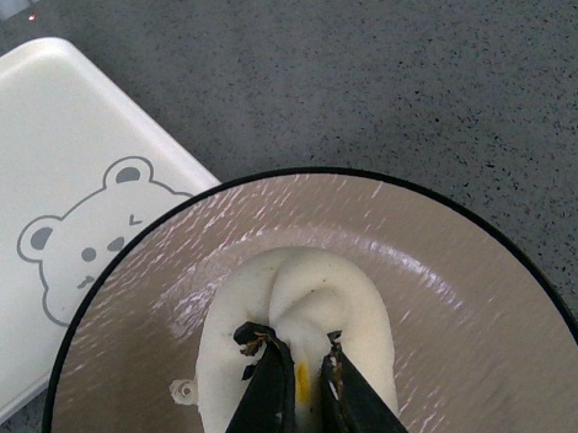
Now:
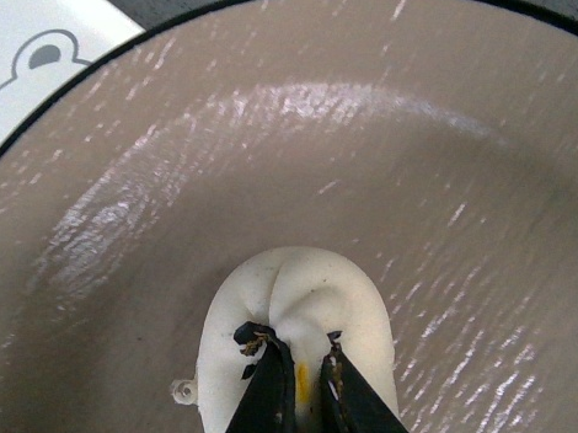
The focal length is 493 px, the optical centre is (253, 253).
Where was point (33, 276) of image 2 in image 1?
[139, 334]
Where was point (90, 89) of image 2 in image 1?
[183, 218]
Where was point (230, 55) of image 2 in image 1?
[273, 206]
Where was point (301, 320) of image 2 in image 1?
moved
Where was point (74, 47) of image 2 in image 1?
[150, 171]
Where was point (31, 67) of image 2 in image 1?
[117, 181]
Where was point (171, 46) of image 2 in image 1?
[237, 196]
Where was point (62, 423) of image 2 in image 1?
[153, 431]
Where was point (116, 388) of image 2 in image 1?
[188, 411]
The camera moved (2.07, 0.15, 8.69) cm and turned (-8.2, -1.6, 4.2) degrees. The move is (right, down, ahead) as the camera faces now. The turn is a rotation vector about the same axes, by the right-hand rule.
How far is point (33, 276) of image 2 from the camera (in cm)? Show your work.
Same point in image 1: (139, 334)
Lens distortion: small
Without the rotation = (139, 334) rotated by (8.2, 1.6, -4.2) degrees = (158, 270)
Parallax in x = 158 - 33 = 125 px
Pixels from centre = 158 - 253 = -95 px
Depth = (focal length · move right - pixels from centre · move ahead) / parallax = (493 · 2.07 - (-95) · 8.69) / 125 = (1020.51 - (-825.55)) / 125 = 1846.06 / 125 = 14.8 cm
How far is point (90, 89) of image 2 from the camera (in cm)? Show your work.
Same point in image 1: (183, 218)
Lens distortion: small
Without the rotation = (183, 218) rotated by (8.2, 1.6, -4.2) degrees = (191, 151)
Parallax in x = 191 - 90 = 101 px
Pixels from centre = 191 - 253 = -62 px
Depth = (focal length · move right - pixels from centre · move ahead) / parallax = (493 · 2.07 - (-62) · 8.69) / 101 = (1020.51 - (-538.78)) / 101 = 1559.29 / 101 = 15.4 cm
